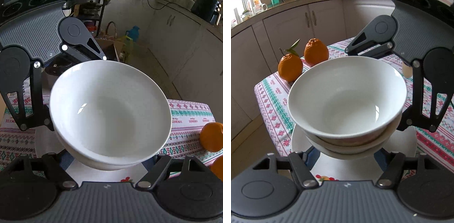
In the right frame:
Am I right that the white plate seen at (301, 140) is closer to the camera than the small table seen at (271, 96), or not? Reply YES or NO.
YES

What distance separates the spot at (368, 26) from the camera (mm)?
Approximately 140 millimetres

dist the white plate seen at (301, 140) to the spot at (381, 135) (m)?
Approximately 0.135 metres

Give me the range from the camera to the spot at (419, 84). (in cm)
Approximately 11.1 centimetres

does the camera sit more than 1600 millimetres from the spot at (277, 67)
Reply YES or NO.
NO

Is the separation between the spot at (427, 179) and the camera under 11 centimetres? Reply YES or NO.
YES

